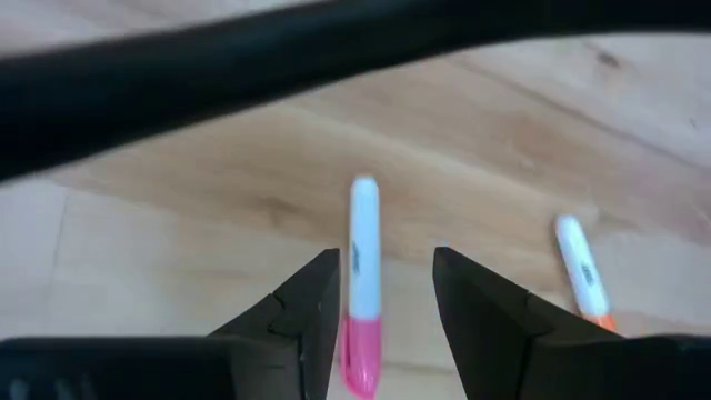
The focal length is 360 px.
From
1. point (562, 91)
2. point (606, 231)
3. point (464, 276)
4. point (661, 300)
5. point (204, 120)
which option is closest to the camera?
point (464, 276)

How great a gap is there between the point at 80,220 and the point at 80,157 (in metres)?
0.020

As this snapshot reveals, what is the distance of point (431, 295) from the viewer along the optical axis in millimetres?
150

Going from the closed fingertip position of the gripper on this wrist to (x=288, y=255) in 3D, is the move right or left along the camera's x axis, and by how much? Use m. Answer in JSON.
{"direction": "left", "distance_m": 0.035}

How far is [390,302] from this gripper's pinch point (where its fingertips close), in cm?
4.2

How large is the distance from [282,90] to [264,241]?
5.2 cm

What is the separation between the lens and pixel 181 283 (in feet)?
0.401

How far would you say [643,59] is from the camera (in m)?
0.151

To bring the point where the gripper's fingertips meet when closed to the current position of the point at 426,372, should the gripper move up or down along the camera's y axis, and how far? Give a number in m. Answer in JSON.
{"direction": "down", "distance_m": 0.056}

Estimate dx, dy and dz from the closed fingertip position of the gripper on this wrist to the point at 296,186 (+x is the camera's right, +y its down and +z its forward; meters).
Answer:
(-0.032, -0.025, 0.015)

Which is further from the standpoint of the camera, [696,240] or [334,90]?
[696,240]

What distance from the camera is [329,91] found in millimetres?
120

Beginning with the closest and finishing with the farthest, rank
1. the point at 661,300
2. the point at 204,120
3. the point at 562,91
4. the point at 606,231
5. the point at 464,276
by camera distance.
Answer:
the point at 464,276 → the point at 204,120 → the point at 562,91 → the point at 606,231 → the point at 661,300

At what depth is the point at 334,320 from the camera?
0.300 ft

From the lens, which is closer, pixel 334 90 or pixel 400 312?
pixel 334 90

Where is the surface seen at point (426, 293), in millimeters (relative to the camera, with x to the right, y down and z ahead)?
(28, 38, 149)

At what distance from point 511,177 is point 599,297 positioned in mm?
72

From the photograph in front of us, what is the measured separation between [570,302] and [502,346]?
0.130m

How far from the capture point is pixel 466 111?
0.135m

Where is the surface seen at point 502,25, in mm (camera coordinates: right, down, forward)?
(54, -67, 134)

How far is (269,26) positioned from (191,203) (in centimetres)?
6.2

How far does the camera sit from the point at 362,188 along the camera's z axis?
0.417 ft

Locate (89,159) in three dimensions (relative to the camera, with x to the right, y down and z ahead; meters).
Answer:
(-0.081, -0.013, 0.107)

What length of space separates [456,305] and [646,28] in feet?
0.488

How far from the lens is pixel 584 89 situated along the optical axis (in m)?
0.147

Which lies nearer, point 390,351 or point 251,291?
point 251,291

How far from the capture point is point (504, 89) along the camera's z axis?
0.450 feet
